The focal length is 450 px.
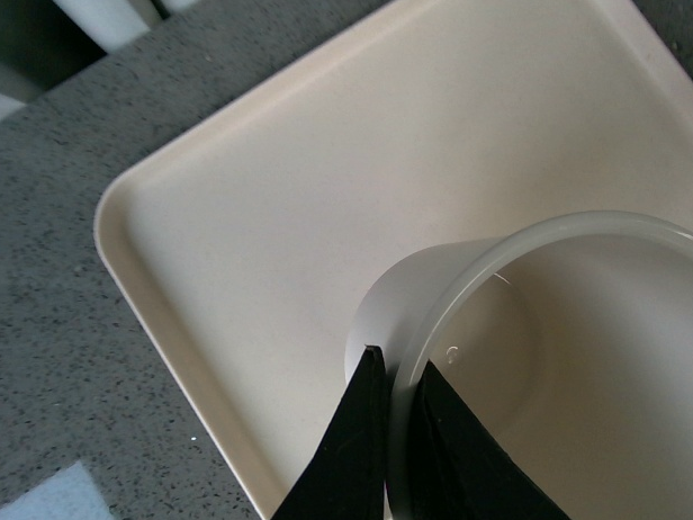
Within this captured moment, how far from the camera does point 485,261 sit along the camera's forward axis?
0.079m

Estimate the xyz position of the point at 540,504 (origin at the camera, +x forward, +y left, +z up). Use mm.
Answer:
(60, -27, -33)

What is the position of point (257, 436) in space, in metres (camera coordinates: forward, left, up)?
(0.224, 0.045, -0.089)

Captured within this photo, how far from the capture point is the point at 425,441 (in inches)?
2.80

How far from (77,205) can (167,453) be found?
139 mm

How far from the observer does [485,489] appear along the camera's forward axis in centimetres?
6.1

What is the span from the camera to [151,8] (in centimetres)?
25.2

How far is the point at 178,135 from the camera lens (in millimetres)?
246

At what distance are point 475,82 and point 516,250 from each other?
19.7cm

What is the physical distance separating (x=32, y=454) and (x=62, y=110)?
18.3cm

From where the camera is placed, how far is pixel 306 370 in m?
0.228

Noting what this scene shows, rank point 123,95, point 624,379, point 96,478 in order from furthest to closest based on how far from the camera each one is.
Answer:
point 123,95 > point 96,478 > point 624,379

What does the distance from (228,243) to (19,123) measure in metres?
0.138

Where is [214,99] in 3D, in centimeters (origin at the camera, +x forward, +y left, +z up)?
(24.9, 7.3, 8.9)

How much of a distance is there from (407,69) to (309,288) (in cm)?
13.2

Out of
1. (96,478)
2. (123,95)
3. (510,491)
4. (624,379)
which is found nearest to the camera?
(510,491)

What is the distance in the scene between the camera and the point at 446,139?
0.244 metres

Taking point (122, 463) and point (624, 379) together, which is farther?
point (122, 463)

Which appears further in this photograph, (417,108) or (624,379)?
(417,108)

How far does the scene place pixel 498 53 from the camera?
0.250 metres

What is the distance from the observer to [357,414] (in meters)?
0.075

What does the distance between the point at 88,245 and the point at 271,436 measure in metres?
0.139
